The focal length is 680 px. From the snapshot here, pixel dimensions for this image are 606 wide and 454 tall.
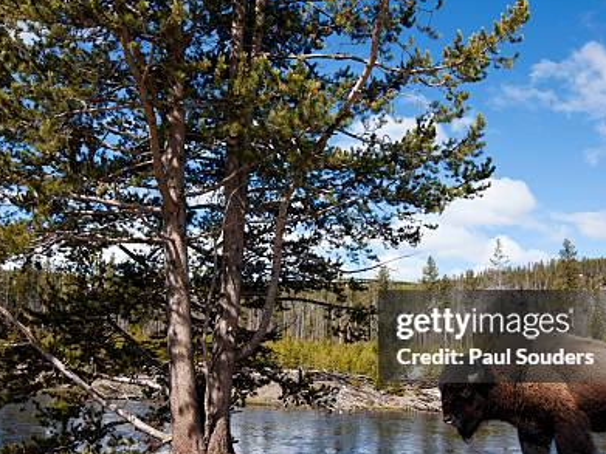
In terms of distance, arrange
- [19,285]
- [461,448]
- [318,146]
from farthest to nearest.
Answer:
[461,448], [19,285], [318,146]

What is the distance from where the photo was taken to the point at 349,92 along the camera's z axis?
10187 millimetres

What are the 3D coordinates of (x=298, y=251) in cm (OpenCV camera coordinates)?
(-9, 46, 1269)

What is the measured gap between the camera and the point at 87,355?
1227 cm

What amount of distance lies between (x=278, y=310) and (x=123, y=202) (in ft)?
12.5

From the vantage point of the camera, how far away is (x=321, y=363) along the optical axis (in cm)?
6914

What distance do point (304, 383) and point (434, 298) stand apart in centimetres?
319

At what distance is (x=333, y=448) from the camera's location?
95.2 feet

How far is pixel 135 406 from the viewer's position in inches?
1399

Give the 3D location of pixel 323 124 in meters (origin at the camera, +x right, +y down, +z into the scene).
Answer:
(0.26, -1.34, 8.96)

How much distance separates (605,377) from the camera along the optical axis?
7.31 meters

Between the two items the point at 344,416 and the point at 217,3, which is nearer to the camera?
the point at 217,3

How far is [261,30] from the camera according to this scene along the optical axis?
11252 mm

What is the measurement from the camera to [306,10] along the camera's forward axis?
11719 millimetres

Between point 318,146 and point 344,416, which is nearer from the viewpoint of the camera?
point 318,146

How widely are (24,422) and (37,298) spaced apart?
75.5ft

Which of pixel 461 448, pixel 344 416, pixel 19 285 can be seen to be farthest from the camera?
pixel 344 416

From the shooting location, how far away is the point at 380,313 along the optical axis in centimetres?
1144

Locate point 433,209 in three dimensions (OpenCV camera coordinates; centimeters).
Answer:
(205, -27, 1081)

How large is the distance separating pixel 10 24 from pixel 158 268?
4886mm

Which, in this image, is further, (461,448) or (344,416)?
(344,416)

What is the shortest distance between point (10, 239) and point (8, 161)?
140cm

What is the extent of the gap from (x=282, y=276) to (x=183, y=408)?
10.5 ft
